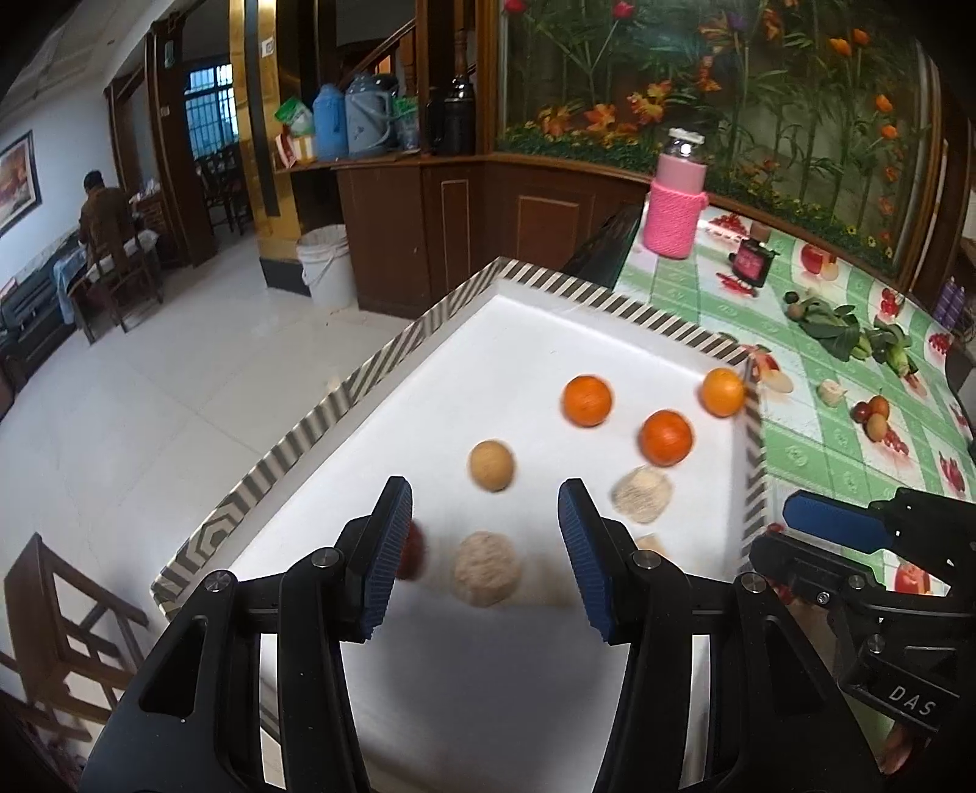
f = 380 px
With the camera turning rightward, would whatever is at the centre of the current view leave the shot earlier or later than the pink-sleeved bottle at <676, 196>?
earlier
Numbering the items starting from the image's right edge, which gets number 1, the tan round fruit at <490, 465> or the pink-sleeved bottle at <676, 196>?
the pink-sleeved bottle
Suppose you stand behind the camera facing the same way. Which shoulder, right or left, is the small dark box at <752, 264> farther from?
left
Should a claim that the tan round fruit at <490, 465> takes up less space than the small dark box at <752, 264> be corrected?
no
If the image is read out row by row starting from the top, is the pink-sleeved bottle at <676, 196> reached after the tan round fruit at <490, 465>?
no
